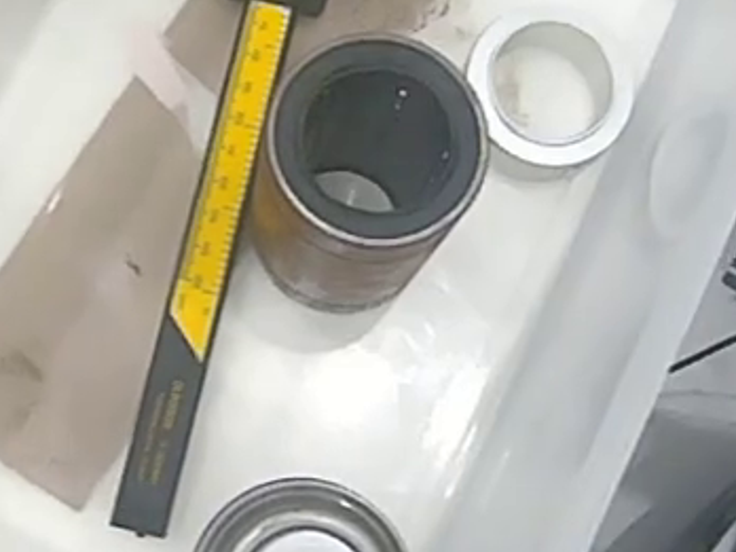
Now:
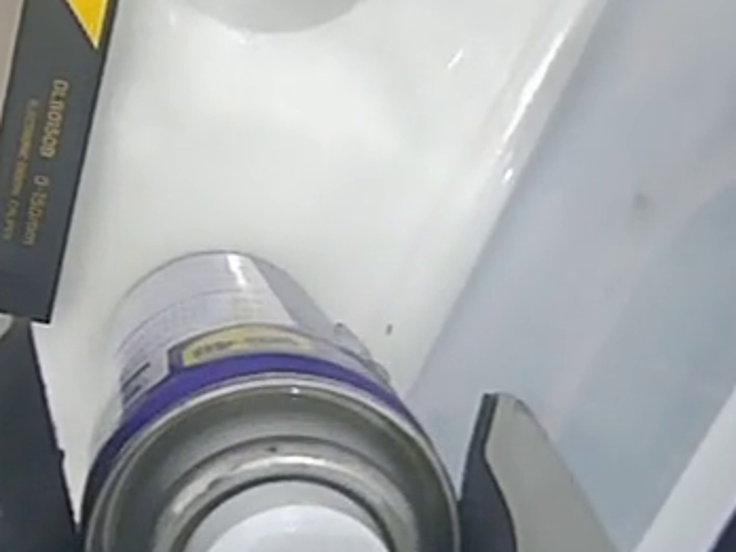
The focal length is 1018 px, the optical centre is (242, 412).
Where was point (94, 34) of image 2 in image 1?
[200, 355]
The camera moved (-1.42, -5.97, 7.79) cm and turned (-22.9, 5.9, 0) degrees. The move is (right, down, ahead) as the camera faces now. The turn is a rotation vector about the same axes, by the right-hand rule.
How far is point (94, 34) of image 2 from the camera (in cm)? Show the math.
In image 1: (200, 355)
Lens distortion: small
Corrected for the turn = (200, 355) rotated by (22.9, -5.9, 0) degrees = (82, -90)
Parallax in y = -90 − 34 = -124 px
Pixels from centre = -90 − 412 = -502 px
Depth = (focal length × move down − pixels from centre × move ahead) ÷ parallax = (1018 × (-5.97) − (-502) × 7.79) ÷ (-124) = (-6077.46 − (-3910.58)) ÷ (-124) = -2166.88 ÷ (-124) = 17.5 cm
